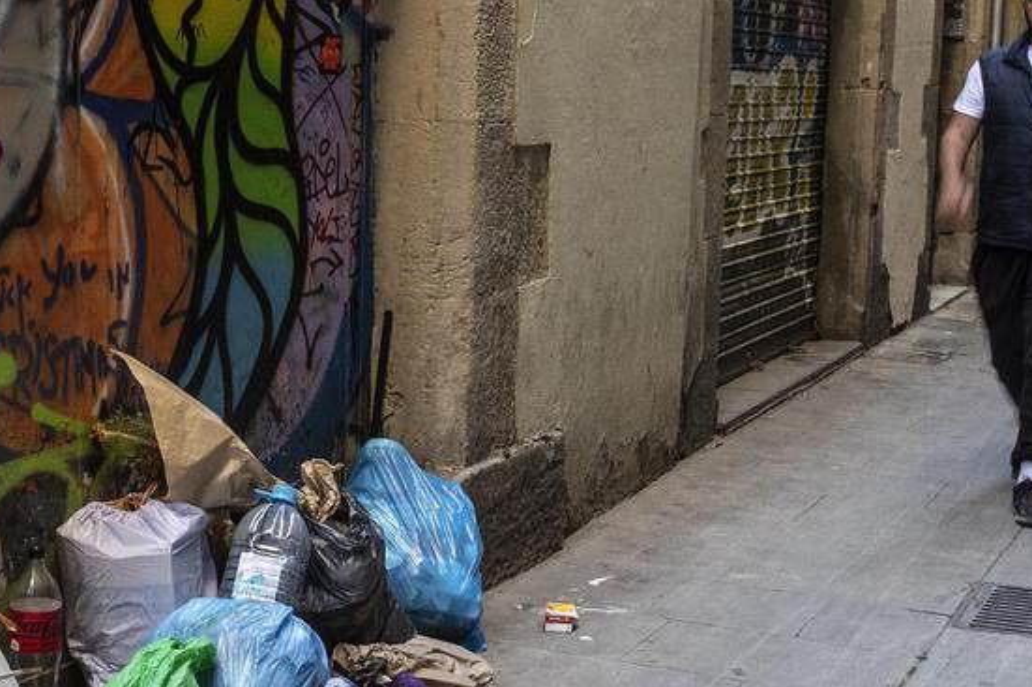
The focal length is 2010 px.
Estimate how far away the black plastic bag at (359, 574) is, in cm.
497.3
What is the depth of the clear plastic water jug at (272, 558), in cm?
485.2
